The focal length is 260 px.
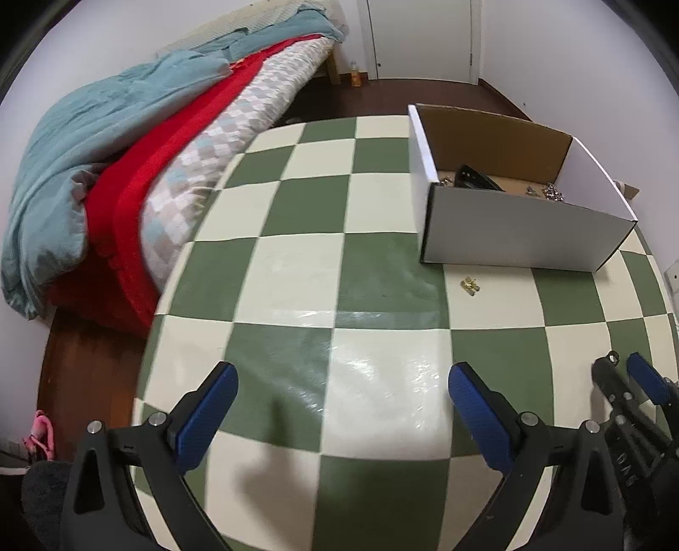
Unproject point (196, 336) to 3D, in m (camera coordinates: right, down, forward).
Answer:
(-0.115, 0.038, 0.180)

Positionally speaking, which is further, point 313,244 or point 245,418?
point 313,244

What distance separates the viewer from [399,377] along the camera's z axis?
14.8 cm

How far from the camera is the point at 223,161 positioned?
0.35 m

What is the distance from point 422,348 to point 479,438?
0.268ft

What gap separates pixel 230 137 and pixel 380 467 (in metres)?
0.49

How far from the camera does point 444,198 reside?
0.13 m

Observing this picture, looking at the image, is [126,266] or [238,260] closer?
[238,260]

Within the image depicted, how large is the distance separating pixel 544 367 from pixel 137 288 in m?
0.47

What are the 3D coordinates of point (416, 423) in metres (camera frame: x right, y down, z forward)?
(0.043, 0.078, 0.132)

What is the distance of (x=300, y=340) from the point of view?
168 millimetres

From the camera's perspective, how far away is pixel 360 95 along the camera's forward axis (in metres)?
1.44

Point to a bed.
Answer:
(131, 138)

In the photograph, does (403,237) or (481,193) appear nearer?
(481,193)

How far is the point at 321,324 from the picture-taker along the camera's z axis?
0.17 meters

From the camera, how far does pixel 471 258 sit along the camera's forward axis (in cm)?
17.1

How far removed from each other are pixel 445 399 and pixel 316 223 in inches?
6.69

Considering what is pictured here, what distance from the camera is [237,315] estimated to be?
18.4 centimetres

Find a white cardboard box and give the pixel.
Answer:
[522, 237]
